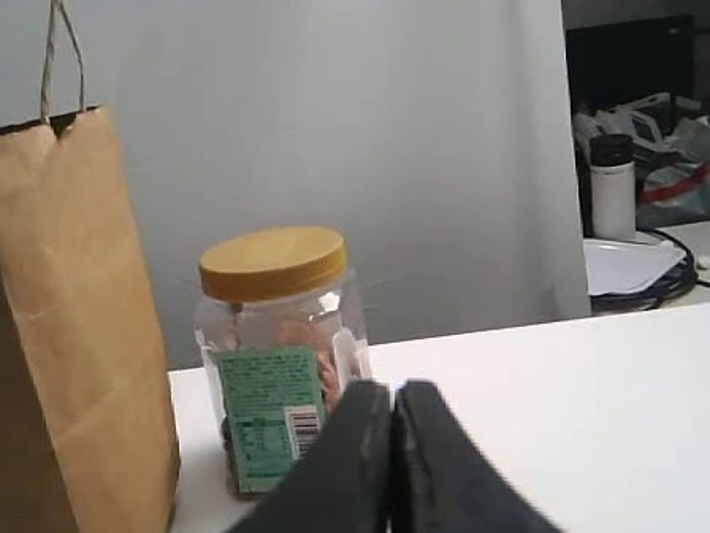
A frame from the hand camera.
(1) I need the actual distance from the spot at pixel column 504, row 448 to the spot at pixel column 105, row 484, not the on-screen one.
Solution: 26.4 centimetres
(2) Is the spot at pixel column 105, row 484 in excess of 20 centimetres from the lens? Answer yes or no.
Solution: yes
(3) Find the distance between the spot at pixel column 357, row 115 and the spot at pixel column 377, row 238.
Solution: 14.6 centimetres
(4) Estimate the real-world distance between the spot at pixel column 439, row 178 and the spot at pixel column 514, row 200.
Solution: 8.8 centimetres
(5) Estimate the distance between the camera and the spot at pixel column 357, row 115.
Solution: 87.1 centimetres
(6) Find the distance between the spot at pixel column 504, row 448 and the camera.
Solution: 52.5 centimetres
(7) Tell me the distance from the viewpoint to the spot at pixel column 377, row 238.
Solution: 91.7 centimetres
